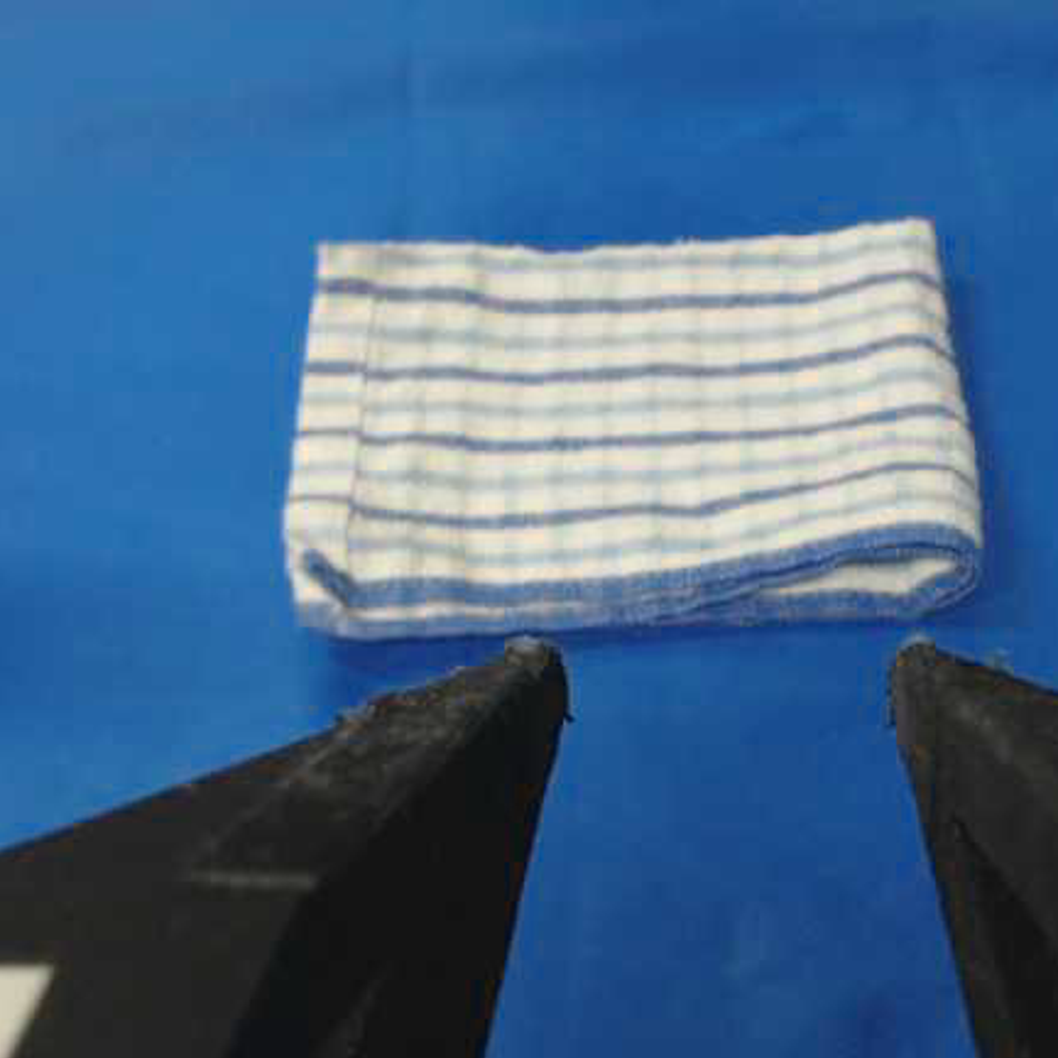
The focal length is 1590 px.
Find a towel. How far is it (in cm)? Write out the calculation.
Pixel: (694, 429)
Edges: (296, 442), (966, 416)
Apparent size = sqrt((966 - 296)^2 + (442 - 416)^2) = 671 px
Physical size: about 18.1 cm
Distance from the camera = focal length * physical size / apparent size = 1590 * 18.1 / 671 = 42.9 cm
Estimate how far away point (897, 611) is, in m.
0.404
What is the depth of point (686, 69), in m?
0.552
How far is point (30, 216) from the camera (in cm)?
50.7
